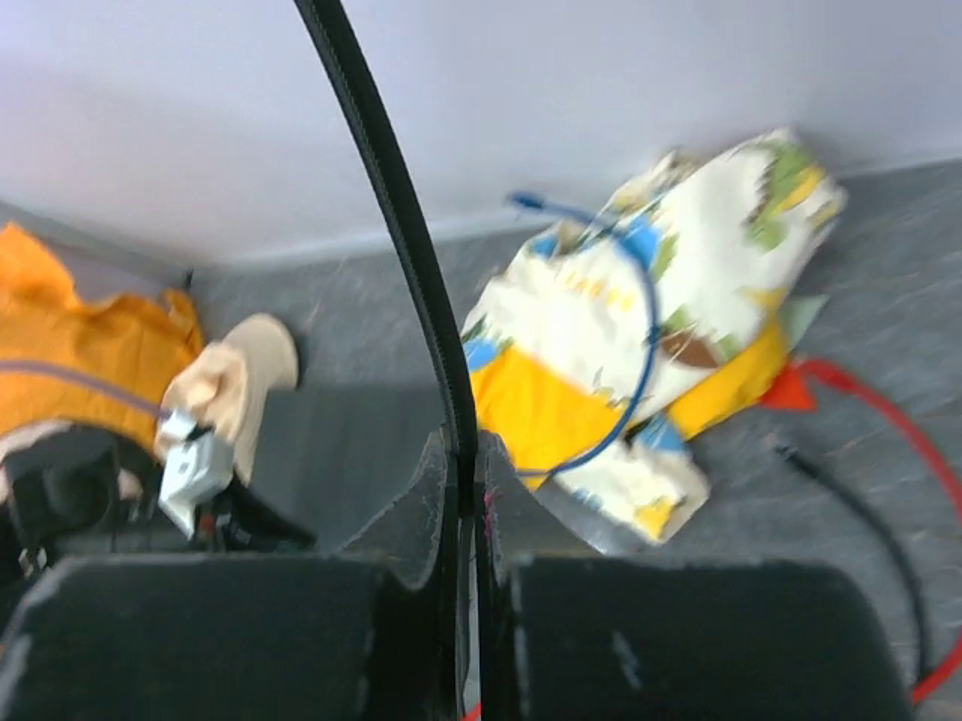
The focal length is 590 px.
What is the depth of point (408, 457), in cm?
58.0
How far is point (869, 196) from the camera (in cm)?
45.4
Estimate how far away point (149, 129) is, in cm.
58.1
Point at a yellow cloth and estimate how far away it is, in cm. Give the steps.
Location: (737, 386)
Edge pixels: (680, 431), (787, 340)
Size in pixels = √((787 - 680)² + (431 - 340)²) = 140 px
Actual size ≈ 10.6 cm
Depth = focal length · actual size / size in pixels = 590 · 10.6 / 140 = 44.7 cm
